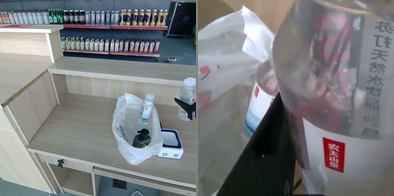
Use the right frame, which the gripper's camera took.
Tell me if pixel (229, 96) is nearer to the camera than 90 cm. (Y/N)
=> Y
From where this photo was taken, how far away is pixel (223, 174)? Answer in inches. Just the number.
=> 13.4
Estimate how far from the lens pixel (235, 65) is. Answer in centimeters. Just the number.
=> 40.6
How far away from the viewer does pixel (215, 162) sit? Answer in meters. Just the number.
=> 0.347
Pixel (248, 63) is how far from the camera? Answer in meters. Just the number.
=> 0.413
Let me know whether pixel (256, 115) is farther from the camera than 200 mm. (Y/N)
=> Y
